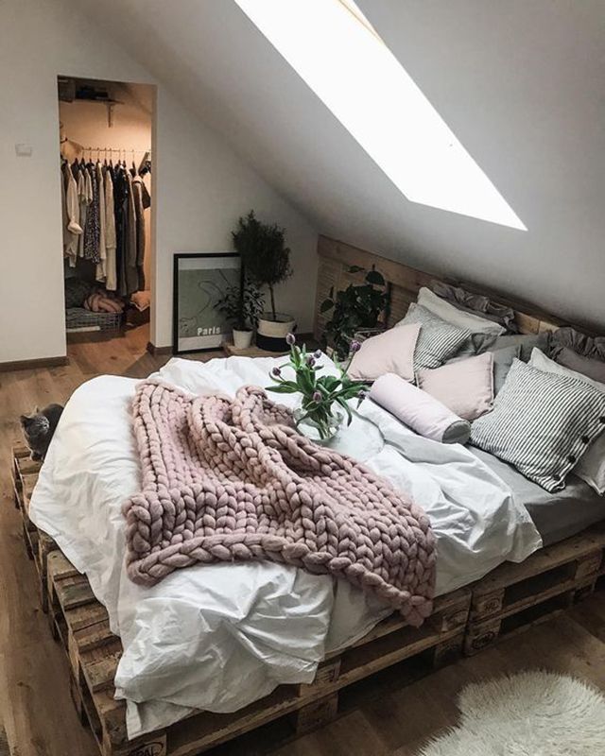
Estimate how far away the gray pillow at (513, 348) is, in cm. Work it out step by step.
Edges: (485, 349), (547, 345)
Actual size ~ 27.9 cm
Size in pixels = sqrt((547 - 485)**2 + (349 - 345)**2) = 62 px
Focal length ~ 650 px
Distance = focal length * actual size / size in pixels = 650 * 27.9 / 62 = 292.5 cm
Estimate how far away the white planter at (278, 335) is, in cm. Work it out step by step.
Edges: (255, 332), (293, 332)
Actual size ~ 27.8 cm
Size in pixels = 293 - 255 = 38 px
Distance = focal length * actual size / size in pixels = 650 * 27.8 / 38 = 475.5 cm
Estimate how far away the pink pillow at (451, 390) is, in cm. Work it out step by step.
Edges: (417, 383), (493, 383)
Actual size ~ 33.0 cm
Size in pixels = 493 - 417 = 76 px
Distance = focal length * actual size / size in pixels = 650 * 33.0 / 76 = 282.2 cm
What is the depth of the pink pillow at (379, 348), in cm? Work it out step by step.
Edges: (347, 369), (414, 369)
Actual size ~ 32.7 cm
Size in pixels = 414 - 347 = 67 px
Distance = focal length * actual size / size in pixels = 650 * 32.7 / 67 = 317.2 cm
